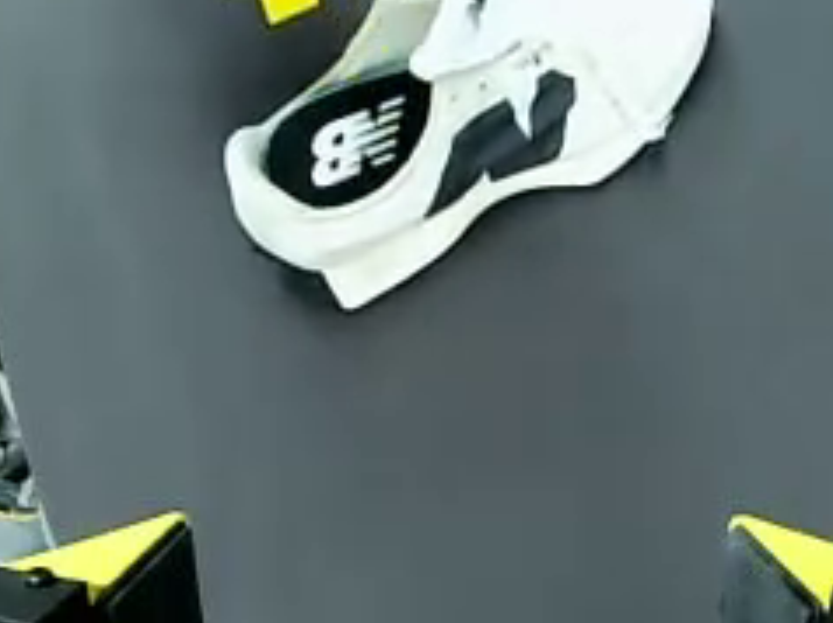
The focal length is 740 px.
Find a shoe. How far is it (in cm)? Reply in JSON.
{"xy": [481, 103], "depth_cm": 34.2}
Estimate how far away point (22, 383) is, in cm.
46.0
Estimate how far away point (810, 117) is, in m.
0.389
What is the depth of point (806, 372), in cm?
35.3
